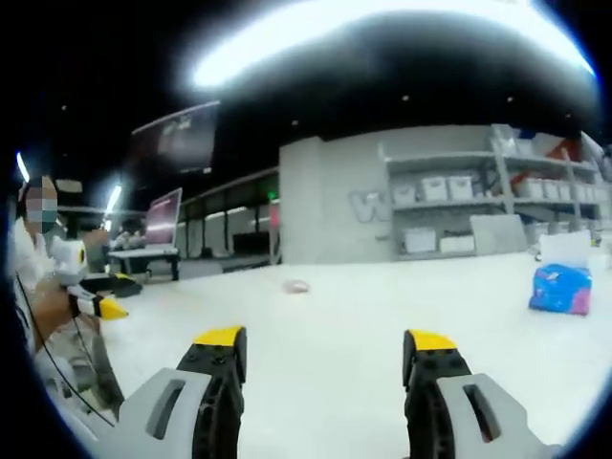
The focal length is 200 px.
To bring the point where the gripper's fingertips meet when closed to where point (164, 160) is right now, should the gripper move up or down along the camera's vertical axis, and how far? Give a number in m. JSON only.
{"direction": "up", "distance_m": 0.398}

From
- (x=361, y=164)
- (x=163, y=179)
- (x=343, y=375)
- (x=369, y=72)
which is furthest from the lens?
(x=361, y=164)

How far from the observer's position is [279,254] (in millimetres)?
3151

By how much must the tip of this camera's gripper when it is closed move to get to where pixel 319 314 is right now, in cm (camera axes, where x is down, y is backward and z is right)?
(8.8, -23.5, -1.2)

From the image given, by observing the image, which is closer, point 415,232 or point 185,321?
point 185,321

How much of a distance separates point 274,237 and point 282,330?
289.2cm

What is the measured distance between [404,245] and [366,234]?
60.2 cm

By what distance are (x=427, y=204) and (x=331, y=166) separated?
174.7 cm

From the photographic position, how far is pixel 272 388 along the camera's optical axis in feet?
0.47

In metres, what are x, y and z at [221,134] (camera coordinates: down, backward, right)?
(-1.776, -2.816, -1.689)

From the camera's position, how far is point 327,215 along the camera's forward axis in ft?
10.35

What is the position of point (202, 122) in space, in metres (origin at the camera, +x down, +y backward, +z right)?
(-0.494, -0.651, -0.505)

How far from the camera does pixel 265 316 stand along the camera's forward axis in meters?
0.35

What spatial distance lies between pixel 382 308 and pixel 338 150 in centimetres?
319.8

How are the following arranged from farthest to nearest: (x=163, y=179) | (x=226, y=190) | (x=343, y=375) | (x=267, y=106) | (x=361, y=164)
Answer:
(x=226, y=190) → (x=361, y=164) → (x=267, y=106) → (x=163, y=179) → (x=343, y=375)

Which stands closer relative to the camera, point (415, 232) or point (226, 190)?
point (415, 232)

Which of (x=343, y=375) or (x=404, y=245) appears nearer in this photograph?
(x=343, y=375)

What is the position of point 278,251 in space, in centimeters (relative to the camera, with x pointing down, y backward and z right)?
(20.0, -315.0, -65.8)

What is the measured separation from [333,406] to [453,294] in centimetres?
39.8

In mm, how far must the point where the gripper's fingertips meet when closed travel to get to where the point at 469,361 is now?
163

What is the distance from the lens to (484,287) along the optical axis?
37.4 centimetres

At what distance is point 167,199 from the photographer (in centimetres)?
69.1

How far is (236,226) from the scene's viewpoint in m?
4.17

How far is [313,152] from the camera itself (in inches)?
120.20

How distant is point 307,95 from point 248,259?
7.865 feet

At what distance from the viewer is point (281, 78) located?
1.87m

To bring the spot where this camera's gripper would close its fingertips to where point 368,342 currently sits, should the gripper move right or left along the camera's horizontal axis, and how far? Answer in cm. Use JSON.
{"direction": "right", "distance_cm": 5.1}
